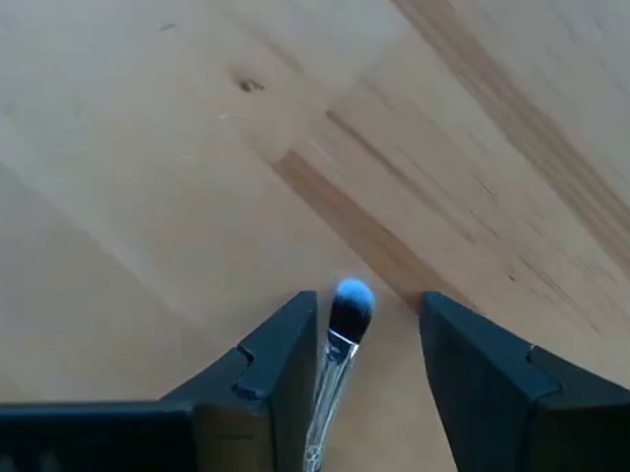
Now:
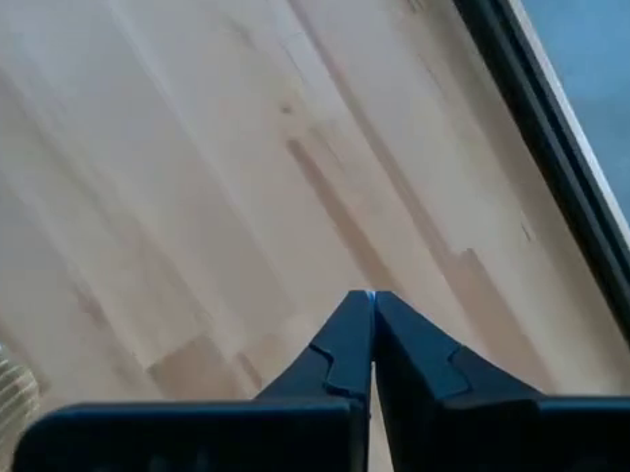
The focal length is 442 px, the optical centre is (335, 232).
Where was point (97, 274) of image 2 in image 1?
out of view
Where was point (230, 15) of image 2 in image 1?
out of view
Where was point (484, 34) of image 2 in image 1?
out of view
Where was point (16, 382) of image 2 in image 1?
out of view
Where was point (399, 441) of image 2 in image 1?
on the gripper
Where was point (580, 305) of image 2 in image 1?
out of view
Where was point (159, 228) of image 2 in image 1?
hidden
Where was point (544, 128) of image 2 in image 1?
out of view
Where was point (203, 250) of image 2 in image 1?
hidden
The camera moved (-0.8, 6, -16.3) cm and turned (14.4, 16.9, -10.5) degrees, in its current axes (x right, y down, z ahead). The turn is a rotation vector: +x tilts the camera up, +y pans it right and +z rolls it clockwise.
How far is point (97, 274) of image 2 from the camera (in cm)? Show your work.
Same point in image 1: out of view, so can't triangulate
Estimated depth ~ 23.1 cm
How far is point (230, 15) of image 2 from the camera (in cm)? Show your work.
Same point in image 1: out of view, so can't triangulate
Estimated depth ~ 24.0 cm
